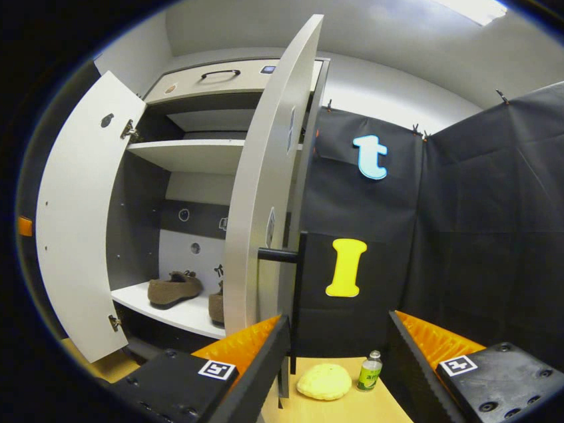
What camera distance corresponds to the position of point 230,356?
0.271 ft

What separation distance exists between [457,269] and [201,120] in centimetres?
108.9

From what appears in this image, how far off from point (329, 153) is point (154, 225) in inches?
32.80

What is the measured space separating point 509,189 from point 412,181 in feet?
1.717

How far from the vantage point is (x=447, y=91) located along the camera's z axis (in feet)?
3.585

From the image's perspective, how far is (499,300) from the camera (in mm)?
318

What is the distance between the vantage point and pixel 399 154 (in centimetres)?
91.5

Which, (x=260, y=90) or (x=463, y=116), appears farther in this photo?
(x=463, y=116)

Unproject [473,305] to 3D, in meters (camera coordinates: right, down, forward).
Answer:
(0.610, 0.361, 0.416)

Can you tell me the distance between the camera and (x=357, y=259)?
2.873 ft

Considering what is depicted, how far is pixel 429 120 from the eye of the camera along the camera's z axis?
1051 millimetres

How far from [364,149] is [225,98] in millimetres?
726

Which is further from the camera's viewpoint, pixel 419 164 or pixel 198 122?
pixel 419 164

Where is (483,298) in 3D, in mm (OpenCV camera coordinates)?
(619, 319, 386)

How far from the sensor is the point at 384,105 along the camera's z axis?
1.088 meters

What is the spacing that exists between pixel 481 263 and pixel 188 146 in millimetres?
953

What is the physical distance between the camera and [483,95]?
0.932 m

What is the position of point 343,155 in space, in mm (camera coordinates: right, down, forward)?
(285, -309, 952)

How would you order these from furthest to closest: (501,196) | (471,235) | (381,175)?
(381,175) > (471,235) > (501,196)

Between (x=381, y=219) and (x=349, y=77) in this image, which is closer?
(x=381, y=219)

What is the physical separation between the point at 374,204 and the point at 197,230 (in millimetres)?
753

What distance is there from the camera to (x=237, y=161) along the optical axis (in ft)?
1.834

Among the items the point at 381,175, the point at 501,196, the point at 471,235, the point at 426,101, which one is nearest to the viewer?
the point at 501,196
